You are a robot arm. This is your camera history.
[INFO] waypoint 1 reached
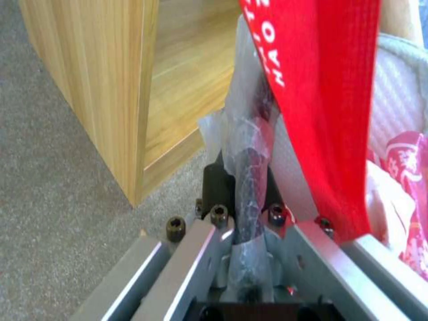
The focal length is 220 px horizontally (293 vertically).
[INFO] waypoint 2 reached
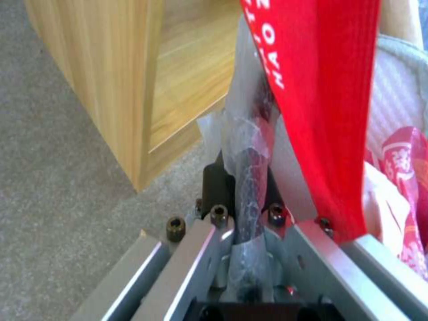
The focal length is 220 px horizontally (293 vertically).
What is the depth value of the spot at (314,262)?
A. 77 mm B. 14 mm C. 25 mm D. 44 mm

A. 77 mm

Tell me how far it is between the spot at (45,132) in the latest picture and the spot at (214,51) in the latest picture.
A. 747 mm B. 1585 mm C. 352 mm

C. 352 mm

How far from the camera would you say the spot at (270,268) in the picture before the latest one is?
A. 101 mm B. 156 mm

A. 101 mm

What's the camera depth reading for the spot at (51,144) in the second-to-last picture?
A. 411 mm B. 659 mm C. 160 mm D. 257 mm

A. 411 mm

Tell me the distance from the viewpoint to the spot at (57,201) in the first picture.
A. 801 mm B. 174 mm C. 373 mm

C. 373 mm

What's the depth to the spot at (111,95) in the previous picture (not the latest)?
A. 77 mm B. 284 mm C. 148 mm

B. 284 mm

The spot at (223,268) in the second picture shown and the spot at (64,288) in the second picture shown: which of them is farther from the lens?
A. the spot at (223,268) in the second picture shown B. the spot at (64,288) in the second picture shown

B. the spot at (64,288) in the second picture shown

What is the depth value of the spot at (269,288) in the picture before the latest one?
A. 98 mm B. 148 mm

A. 98 mm

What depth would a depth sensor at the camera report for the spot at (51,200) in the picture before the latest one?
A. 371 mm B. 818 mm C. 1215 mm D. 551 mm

A. 371 mm

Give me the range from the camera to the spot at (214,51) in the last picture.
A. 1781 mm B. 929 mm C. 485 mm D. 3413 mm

C. 485 mm

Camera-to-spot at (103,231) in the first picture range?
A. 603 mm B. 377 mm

B. 377 mm

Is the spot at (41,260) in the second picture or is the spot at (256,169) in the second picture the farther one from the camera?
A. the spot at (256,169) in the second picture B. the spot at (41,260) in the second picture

B. the spot at (41,260) in the second picture

